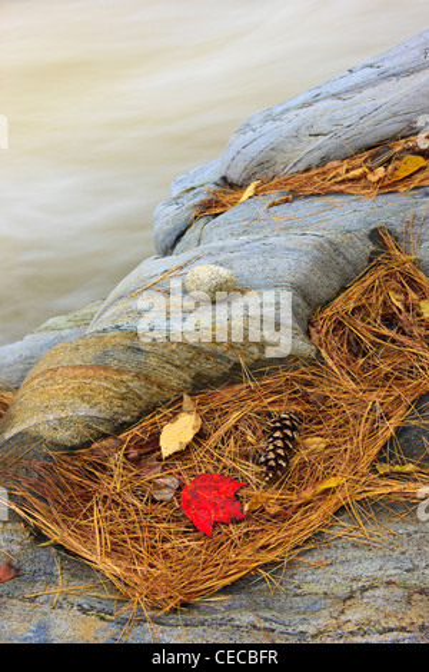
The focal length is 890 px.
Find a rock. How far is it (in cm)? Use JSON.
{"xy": [209, 280], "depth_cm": 135.1}
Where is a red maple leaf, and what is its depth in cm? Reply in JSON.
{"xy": [212, 501], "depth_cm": 114.1}
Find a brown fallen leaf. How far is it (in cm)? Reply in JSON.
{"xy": [180, 429], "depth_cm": 123.0}
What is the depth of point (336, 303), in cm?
142.4
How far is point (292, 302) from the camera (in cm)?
136.5
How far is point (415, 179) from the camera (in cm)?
163.9
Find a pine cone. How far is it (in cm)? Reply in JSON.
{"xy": [279, 443], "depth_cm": 117.6}
